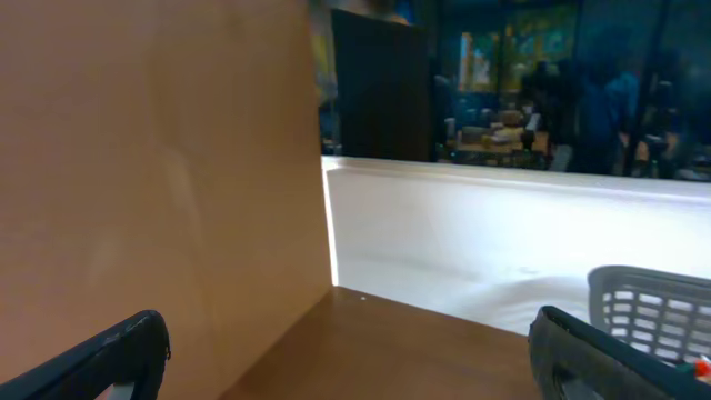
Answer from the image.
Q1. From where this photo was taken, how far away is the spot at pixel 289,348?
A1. Approximately 849 mm.

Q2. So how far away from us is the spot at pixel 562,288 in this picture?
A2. Approximately 778 mm.

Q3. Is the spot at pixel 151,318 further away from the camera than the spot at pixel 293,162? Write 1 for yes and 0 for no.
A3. 0

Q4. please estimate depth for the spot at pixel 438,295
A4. Approximately 934 mm.

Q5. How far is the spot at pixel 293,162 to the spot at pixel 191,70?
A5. Approximately 317 mm.

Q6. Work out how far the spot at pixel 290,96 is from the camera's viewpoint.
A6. Approximately 816 mm.

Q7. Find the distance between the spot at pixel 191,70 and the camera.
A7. Approximately 591 mm.

